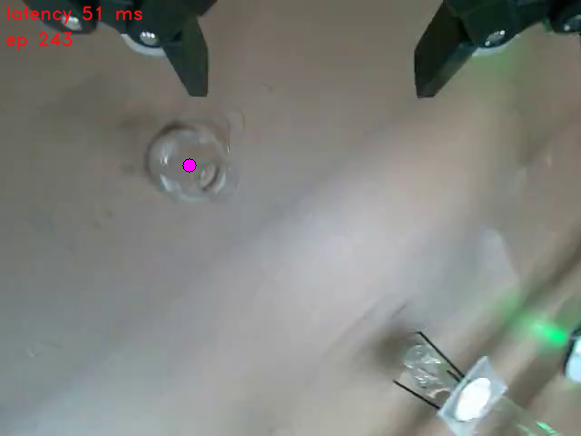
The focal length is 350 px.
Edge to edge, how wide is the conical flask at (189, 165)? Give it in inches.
4.0 inches
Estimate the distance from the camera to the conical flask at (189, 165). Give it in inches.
17.1 inches
